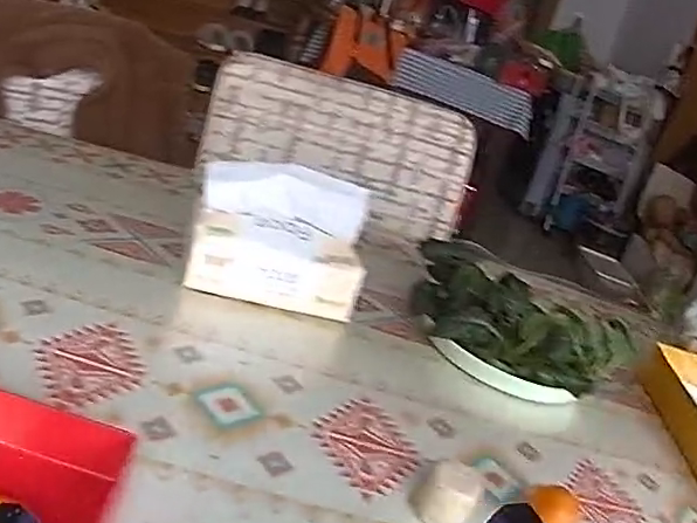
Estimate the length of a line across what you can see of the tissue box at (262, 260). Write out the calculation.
Physical size: about 14.0 cm
Edge pixels: (191, 245), (362, 283)
Apparent size = sqrt((362 - 191)^2 + (283 - 245)^2) = 175 px
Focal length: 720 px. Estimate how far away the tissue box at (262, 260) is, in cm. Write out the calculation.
Distance = focal length * physical size / apparent size = 720 * 14.0 / 175 = 57.6 cm
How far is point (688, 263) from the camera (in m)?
3.099
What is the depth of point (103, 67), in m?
0.992
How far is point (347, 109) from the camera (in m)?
1.044
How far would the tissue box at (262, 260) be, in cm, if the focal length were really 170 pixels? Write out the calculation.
Distance = focal length * physical size / apparent size = 170 * 14.0 / 175 = 13.6 cm
